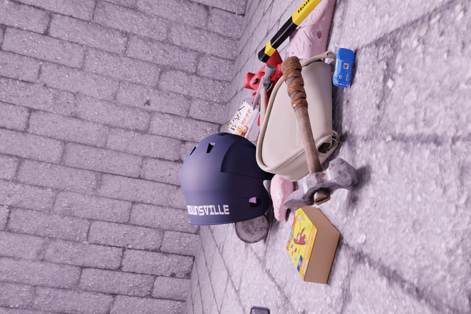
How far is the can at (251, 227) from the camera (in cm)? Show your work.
Edge pixels: (236, 234), (269, 223)
Real span across the line of sight ~ 9.4 cm
Apparent span = sqrt((269 - 236)**2 + (234 - 223)**2) = 35 px
Focal length ~ 410 px
Depth = focal length * real span / apparent span = 410 * 9.4 / 35 = 110.1 cm
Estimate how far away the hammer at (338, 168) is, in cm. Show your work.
Edge pixels: (293, 56), (297, 209)
Real span across the line of sight ~ 26.7 cm
Apparent span = sqrt((297 - 293)**2 + (209 - 56)**2) = 153 px
Depth = focal length * real span / apparent span = 410 * 26.7 / 153 = 71.5 cm
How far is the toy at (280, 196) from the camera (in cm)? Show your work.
Edge pixels: (288, 180), (276, 220)
Real span across the line of sight ~ 9.6 cm
Apparent span = sqrt((288 - 276)**2 + (220 - 180)**2) = 42 px
Depth = focal length * real span / apparent span = 410 * 9.6 / 42 = 93.7 cm
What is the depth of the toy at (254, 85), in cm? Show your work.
Edge pixels: (277, 50), (258, 125)
Real span across the line of sight ~ 22.4 cm
Apparent span = sqrt((277 - 258)**2 + (125 - 50)**2) = 77 px
Depth = focal length * real span / apparent span = 410 * 22.4 / 77 = 119.3 cm
